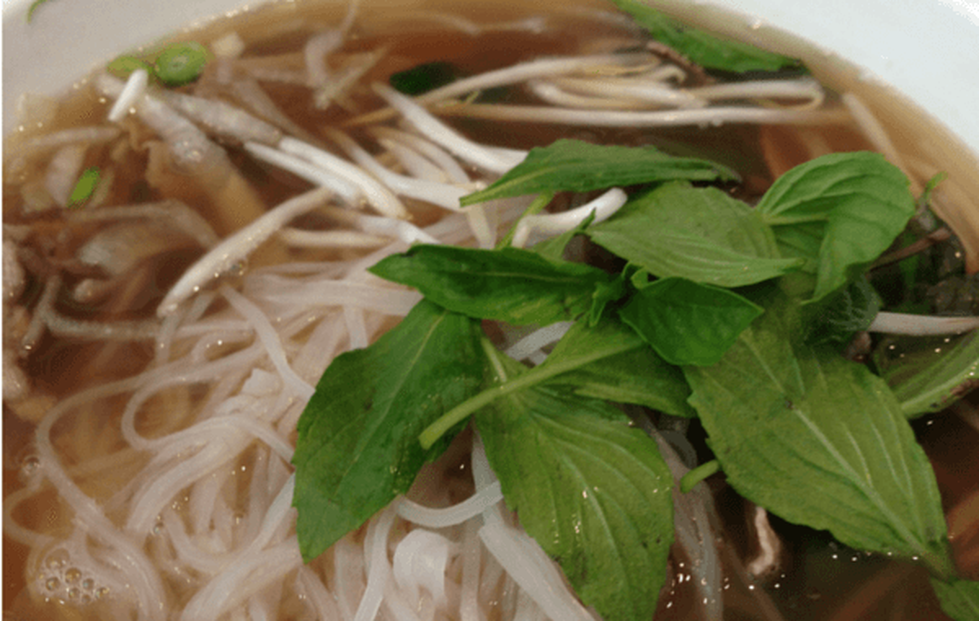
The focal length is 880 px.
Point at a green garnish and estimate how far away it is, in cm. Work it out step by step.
Location: (818, 439)
Opposite edges: (726, 354), (952, 569)
Size in the image = √((952 − 726)² + (569 − 354)²) = 312 px
Physical size ≈ 5.3 cm
Distance = focal length × physical size ÷ size in the image = 880 × 5.3 ÷ 312 = 14.9 cm
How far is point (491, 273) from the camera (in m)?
0.158
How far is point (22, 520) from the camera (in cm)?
17.0
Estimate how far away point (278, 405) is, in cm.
17.8
